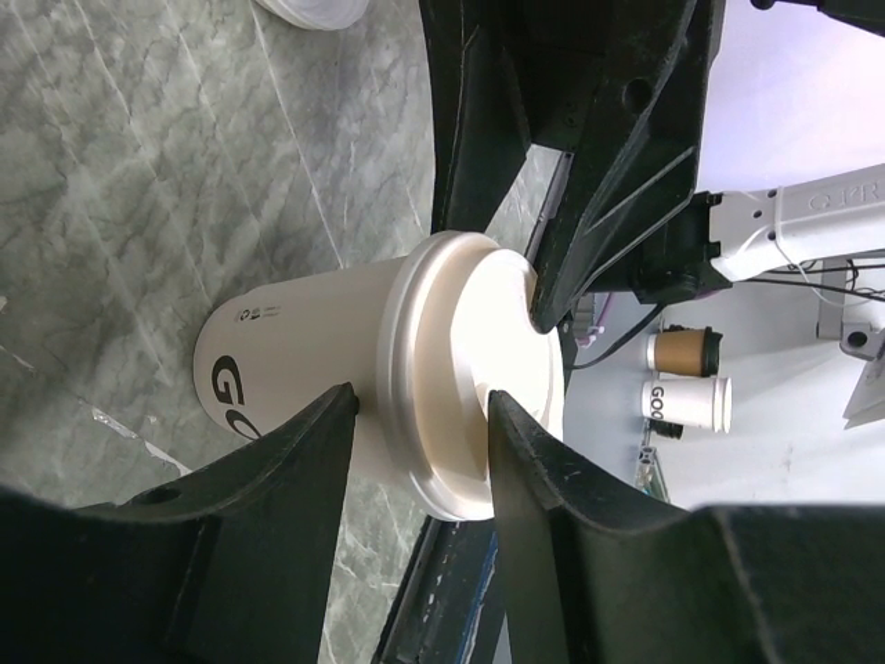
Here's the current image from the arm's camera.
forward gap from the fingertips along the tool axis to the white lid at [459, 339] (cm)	1
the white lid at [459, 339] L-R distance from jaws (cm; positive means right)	1
